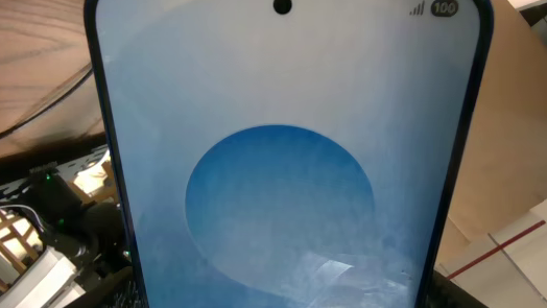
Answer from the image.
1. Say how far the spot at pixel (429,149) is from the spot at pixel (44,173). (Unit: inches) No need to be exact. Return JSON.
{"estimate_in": 21}
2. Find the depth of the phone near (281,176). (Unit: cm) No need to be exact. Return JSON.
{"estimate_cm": 7}
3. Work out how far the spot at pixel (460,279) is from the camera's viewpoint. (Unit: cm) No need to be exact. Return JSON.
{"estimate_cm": 263}
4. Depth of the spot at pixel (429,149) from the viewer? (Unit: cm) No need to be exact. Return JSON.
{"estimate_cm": 7}
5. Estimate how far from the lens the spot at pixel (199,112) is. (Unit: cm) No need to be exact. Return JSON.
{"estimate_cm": 7}
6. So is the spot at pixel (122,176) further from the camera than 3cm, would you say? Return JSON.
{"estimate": true}
